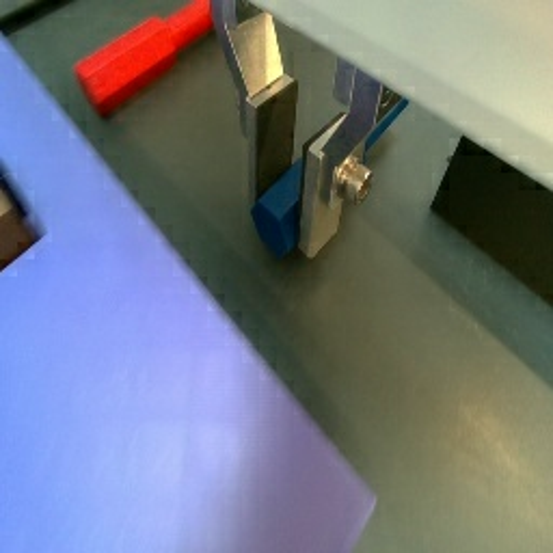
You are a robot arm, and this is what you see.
how far between the spot at (340,461) and the board at (130,413)
4.7 centimetres.

